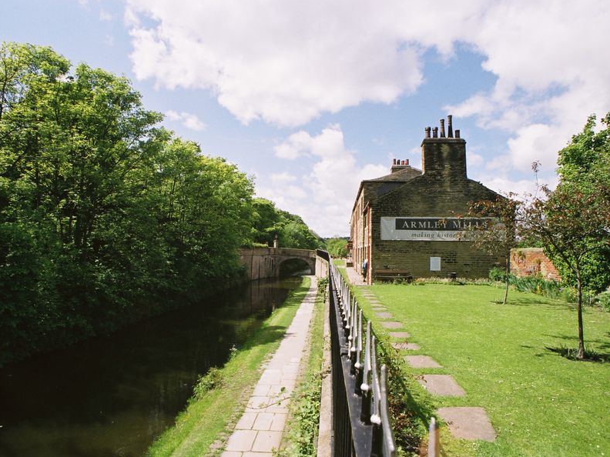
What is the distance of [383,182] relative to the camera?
3134cm

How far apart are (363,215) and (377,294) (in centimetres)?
1166

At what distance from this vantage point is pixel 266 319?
1857cm

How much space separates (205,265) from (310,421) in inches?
686

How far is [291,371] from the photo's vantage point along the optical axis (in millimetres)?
9232

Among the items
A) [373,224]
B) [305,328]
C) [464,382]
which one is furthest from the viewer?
[373,224]

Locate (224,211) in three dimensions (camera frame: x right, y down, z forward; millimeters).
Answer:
(-5534, -1182, 23387)

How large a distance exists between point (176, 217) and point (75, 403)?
500 inches

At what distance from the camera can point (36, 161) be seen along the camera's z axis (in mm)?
11731

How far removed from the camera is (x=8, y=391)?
9281 mm

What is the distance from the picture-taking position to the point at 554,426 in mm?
3983

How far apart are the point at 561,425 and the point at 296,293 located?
86.6 feet

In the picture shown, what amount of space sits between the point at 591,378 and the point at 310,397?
4.69 meters

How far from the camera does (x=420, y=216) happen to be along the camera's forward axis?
20.3m

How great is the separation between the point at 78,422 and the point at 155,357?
447 cm

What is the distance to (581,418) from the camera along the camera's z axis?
13.6 ft

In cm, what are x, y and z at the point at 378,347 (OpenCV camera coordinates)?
(125, 202, 574)

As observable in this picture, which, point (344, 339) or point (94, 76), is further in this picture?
point (94, 76)

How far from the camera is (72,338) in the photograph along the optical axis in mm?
12689

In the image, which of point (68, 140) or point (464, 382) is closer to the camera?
point (464, 382)

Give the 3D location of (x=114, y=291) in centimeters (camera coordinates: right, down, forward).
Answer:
(-830, 274, 1480)

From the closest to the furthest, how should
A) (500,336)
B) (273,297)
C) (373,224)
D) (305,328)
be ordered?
(500,336), (305,328), (373,224), (273,297)

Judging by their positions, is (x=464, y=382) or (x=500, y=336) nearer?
(x=464, y=382)
